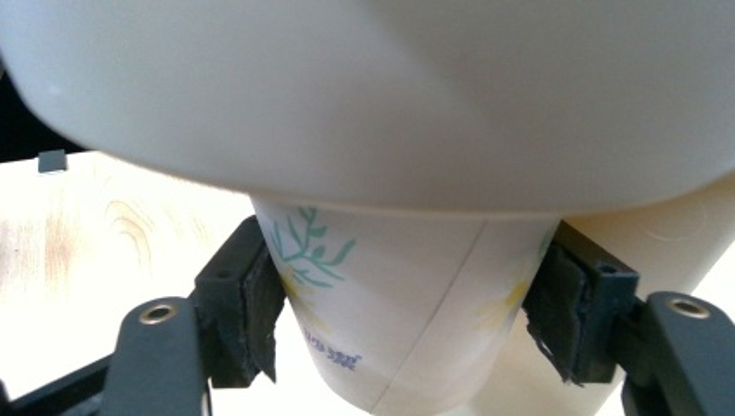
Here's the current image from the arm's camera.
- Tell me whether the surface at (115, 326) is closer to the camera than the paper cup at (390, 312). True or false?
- False
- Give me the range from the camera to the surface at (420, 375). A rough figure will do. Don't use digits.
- Eight centimetres
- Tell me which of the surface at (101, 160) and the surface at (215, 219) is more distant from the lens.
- The surface at (101, 160)
